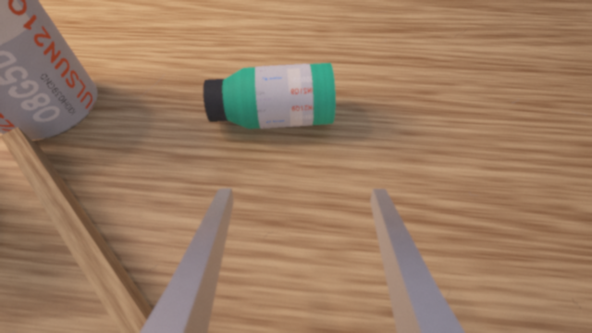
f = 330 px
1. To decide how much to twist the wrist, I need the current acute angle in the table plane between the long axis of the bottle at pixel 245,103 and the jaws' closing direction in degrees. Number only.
5
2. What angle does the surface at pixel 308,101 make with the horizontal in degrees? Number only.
58
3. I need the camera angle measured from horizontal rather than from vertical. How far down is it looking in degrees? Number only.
55
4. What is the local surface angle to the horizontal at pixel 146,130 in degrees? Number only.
0
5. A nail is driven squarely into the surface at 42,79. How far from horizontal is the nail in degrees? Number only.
0
